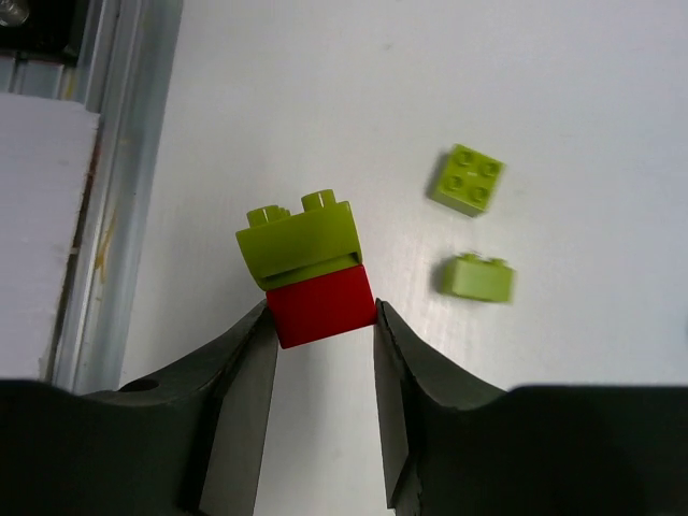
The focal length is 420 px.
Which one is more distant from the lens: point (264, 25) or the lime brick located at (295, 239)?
point (264, 25)
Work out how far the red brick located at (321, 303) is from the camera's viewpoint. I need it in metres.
0.131 m
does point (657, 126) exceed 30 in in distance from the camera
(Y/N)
N
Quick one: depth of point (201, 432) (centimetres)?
6.7 cm
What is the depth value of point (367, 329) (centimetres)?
25.2 cm
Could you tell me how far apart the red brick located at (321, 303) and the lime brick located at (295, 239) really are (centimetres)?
2.2 cm
